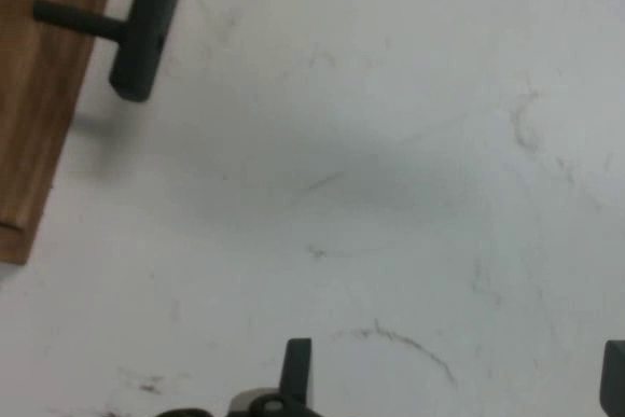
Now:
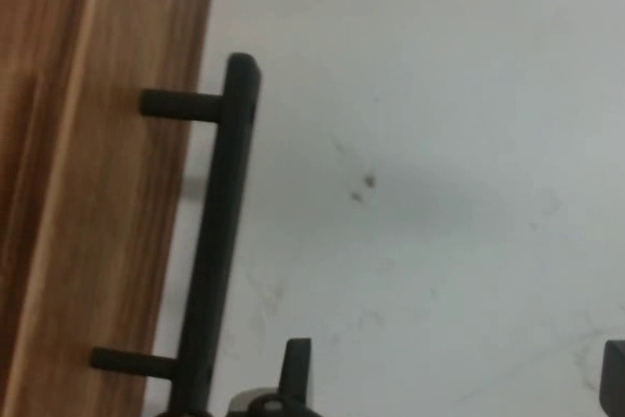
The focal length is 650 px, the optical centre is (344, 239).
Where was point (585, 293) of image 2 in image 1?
[527, 61]
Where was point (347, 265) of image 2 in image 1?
[304, 7]
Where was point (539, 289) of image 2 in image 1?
[485, 53]
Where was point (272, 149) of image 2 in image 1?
out of view
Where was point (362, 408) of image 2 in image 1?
[303, 144]
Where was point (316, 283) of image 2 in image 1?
[270, 21]
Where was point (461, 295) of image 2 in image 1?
[412, 50]
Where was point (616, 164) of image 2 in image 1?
out of view
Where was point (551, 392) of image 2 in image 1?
[483, 146]
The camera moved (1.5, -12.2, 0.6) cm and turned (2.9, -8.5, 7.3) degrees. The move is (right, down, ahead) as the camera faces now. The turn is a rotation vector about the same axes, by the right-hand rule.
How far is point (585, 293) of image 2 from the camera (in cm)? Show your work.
In image 1: (527, 61)
Lens distortion: small
With the camera's turn undone = (527, 61) rotated by (-2.9, 8.5, -7.3) degrees = (609, 59)
Shift in y = 59 − 293 = -234 px
Pixels from centre = 59 − 239 = -180 px
Depth = (focal length × move down − pixels from centre × move ahead) ÷ shift = (650 × (-12.2) − (-180) × 0.6) ÷ (-234) = (-7930 − (-108)) ÷ (-234) = -7822 ÷ (-234) = 33.4 cm
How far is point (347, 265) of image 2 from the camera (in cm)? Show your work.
In image 1: (304, 7)
Lens distortion: small
With the camera's turn undone = (304, 7) rotated by (-2.9, 8.5, -7.3) degrees = (374, 44)
Shift in y = 44 − 265 = -221 px
Pixels from centre = 44 − 239 = -195 px
Depth = (focal length × move down − pixels from centre × move ahead) ÷ shift = (650 × (-12.2) − (-195) × 0.6) ÷ (-221) = (-7930 − (-117)) ÷ (-221) = -7813 ÷ (-221) = 35.4 cm
